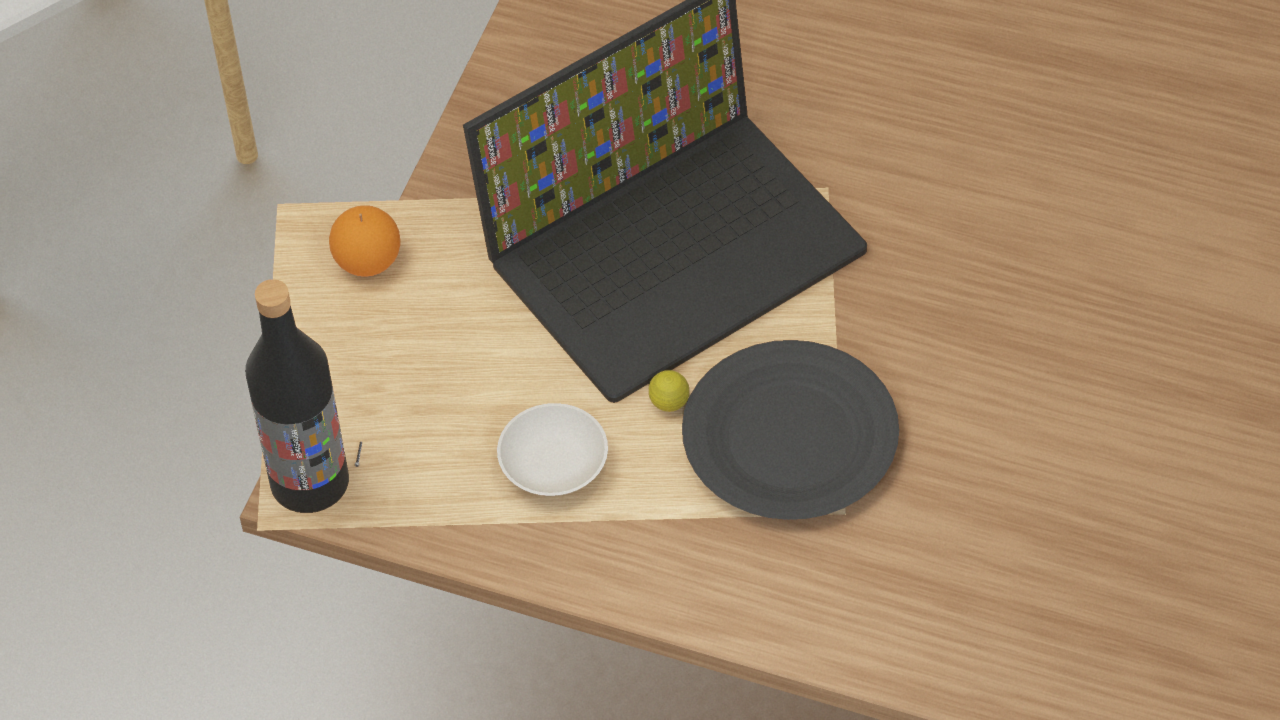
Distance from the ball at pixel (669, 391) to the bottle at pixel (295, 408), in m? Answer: 0.4 m.
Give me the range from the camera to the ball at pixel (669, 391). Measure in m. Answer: 3.3 m.
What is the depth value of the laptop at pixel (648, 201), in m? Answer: 3.5 m.
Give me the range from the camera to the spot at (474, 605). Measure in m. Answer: 4.1 m.
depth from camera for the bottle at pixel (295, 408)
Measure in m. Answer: 3.2 m.
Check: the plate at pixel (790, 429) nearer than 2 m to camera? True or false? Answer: False.
